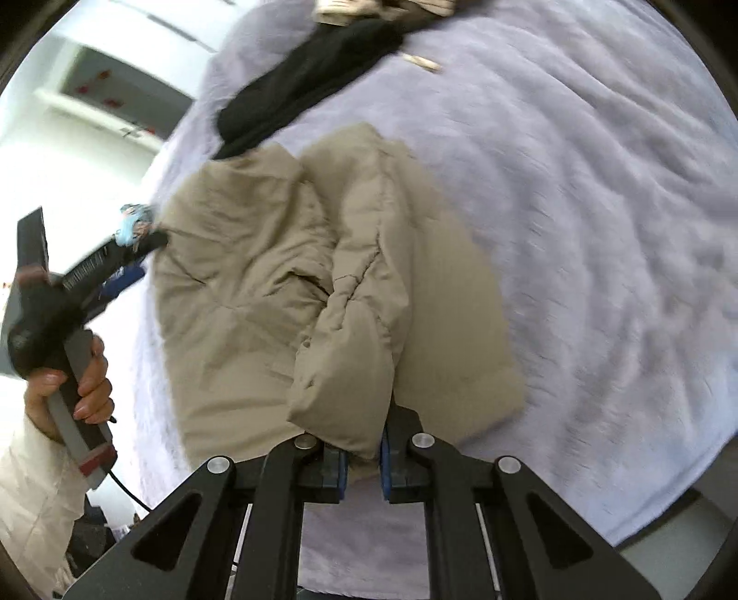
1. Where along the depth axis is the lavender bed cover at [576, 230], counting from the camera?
about 7.4 in
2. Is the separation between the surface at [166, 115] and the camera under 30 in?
no
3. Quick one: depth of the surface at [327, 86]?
about 15.0 in
